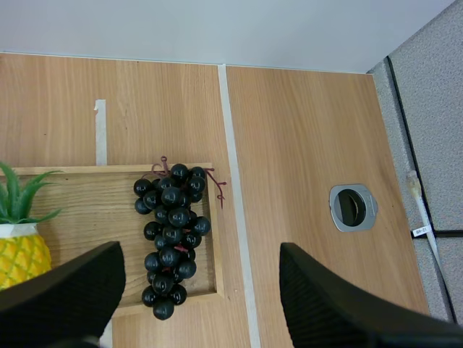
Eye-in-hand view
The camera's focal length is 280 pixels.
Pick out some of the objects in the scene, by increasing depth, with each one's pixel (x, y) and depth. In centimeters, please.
- yellow toy pineapple: [24, 255], 24.5 cm
- black grape bunch: [176, 230], 28.5 cm
- wooden tray: [97, 202], 31.9 cm

